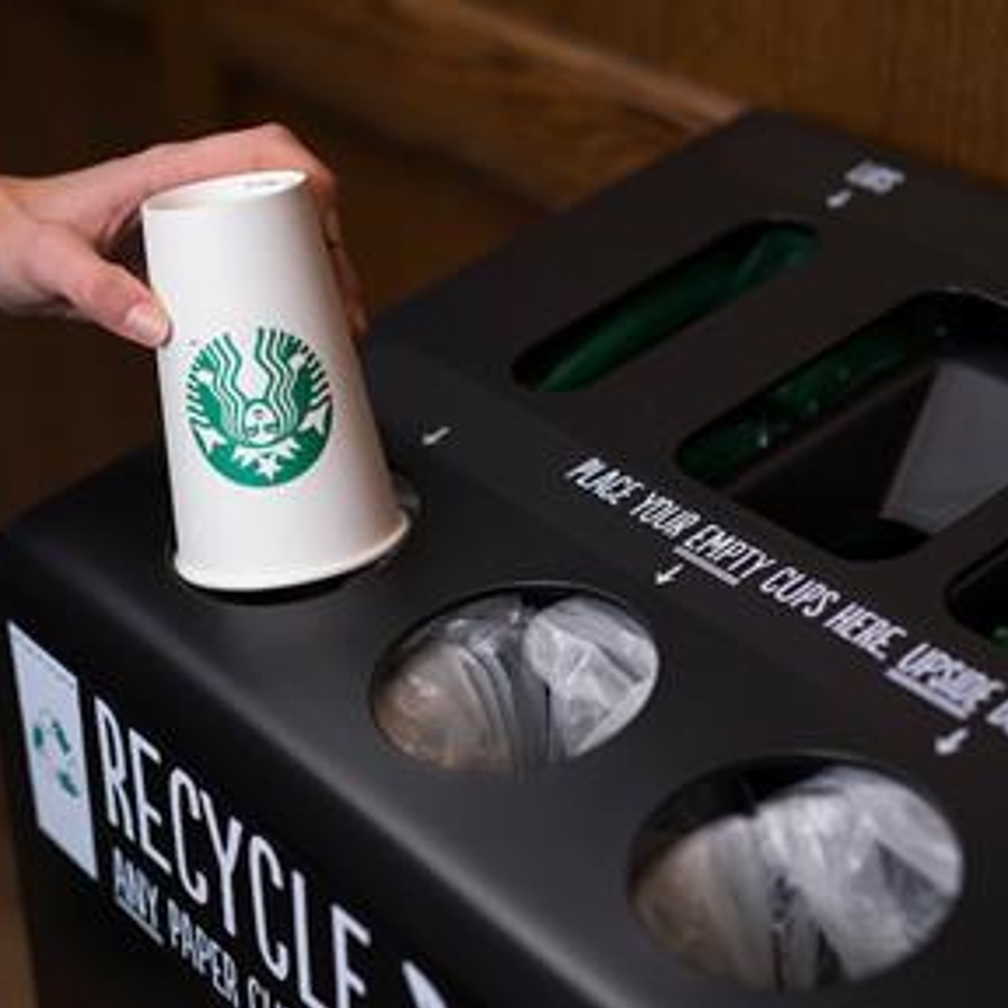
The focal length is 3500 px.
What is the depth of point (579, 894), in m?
1.042
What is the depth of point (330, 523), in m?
1.158
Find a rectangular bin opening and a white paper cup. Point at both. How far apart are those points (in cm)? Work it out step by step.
Rectangular bin opening: pixel (911, 425), depth ≈ 127.9 cm
White paper cup: pixel (264, 390), depth ≈ 114.3 cm
Offset across the image ≈ 23.1 cm
Depth offset = 127.9 - 114.3 = 13.6 cm
Straight-line distance = sqrt(offset across the image^2 + depth offset^2) = sqrt(23.1^2 + 13.6^2) = 26.8 cm
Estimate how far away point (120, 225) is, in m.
1.275
